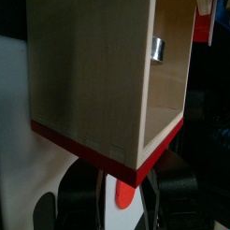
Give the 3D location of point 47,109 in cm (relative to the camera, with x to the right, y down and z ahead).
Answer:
(-4.4, -0.3, 9.4)

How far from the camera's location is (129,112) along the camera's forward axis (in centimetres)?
6.0

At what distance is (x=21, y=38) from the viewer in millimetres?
101

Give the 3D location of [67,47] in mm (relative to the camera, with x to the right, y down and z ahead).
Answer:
(-25, -27, 77)

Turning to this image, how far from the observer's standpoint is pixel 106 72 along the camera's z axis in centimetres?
6.4

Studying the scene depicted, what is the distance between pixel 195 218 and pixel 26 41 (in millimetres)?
130

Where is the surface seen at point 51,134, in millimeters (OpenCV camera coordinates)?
(-40, 9, 93)

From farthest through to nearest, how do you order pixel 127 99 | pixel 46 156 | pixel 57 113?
pixel 46 156
pixel 57 113
pixel 127 99

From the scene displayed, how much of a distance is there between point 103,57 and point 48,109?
5.0 centimetres

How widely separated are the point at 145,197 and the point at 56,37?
9.8 centimetres

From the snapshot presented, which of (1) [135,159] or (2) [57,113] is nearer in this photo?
(1) [135,159]

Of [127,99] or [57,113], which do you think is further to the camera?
[57,113]

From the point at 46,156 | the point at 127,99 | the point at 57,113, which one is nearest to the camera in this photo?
the point at 127,99

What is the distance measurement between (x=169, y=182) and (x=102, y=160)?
0.03m

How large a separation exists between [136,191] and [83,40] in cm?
24.9

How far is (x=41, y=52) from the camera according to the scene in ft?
0.30

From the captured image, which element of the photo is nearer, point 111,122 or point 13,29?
point 111,122

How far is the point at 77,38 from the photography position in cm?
7.3

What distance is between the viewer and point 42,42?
0.295ft

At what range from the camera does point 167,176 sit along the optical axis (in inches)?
2.88

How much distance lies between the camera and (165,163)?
0.268 ft

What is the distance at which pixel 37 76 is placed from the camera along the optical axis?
9.6cm
